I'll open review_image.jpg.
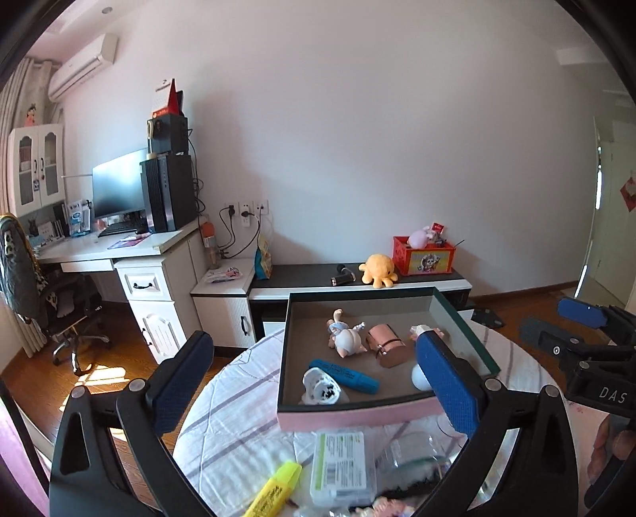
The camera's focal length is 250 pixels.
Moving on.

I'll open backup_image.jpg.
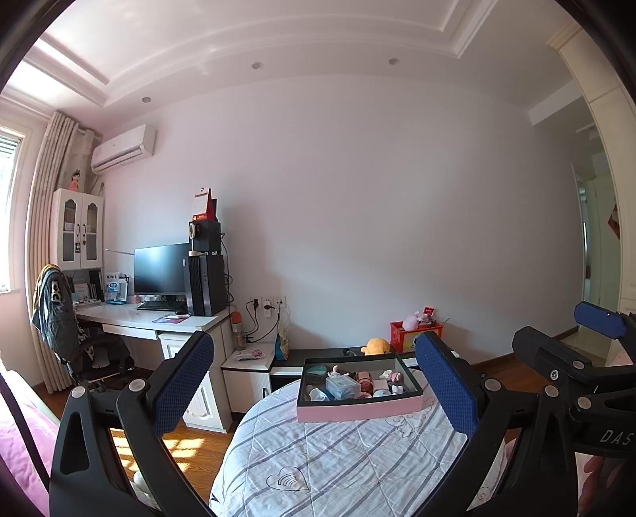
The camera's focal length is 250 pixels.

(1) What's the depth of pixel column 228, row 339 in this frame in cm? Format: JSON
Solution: {"estimate_cm": 147.8}
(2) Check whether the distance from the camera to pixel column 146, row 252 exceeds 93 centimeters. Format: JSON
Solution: {"estimate": true}
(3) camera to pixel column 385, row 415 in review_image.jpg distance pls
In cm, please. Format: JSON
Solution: {"estimate_cm": 22.7}
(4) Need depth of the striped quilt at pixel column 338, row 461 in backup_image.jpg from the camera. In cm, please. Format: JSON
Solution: {"estimate_cm": 32.3}
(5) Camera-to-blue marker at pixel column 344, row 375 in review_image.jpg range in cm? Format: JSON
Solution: {"estimate_cm": 30.1}
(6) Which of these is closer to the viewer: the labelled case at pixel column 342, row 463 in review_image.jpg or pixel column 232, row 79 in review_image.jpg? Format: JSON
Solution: {"estimate": "labelled case at pixel column 342, row 463 in review_image.jpg"}
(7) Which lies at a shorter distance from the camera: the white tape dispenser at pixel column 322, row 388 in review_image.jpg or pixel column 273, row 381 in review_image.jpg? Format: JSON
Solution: {"estimate": "white tape dispenser at pixel column 322, row 388 in review_image.jpg"}
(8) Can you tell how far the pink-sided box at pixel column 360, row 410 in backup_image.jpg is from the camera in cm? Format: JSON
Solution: {"estimate_cm": 44.9}
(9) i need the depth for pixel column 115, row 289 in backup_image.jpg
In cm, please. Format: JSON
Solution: {"estimate_cm": 167.0}
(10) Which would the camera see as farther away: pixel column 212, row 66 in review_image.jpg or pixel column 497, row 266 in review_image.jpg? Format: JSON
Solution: {"estimate": "pixel column 497, row 266 in review_image.jpg"}
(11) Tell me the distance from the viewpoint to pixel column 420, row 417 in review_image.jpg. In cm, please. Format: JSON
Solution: {"estimate_cm": 23.6}
